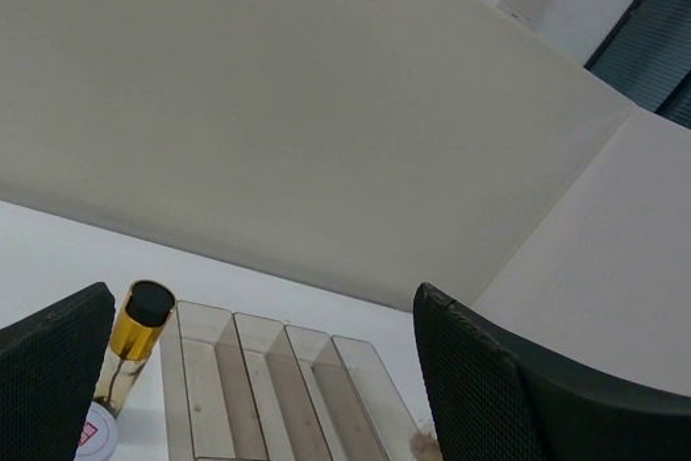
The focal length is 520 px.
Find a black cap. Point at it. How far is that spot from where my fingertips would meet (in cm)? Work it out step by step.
Where the fingertips would meet: at (259, 289), depth ~ 14.9 cm
Black cap: at (150, 304), depth ~ 43.1 cm
Forward = object depth - fingertip depth = 43.1 - 14.9 = 28.2 cm
Right of the fingertips ~ -10.2 cm
Down from the fingertips ~ 4.5 cm
Total distance = sqrt(forward**2 + right**2 + down**2) = sqrt(28.2**2 + (-10.2)**2 + 4.5**2) = 30.3 cm
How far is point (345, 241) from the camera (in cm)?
96.0
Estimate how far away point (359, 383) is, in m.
0.786
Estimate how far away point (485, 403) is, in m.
0.093
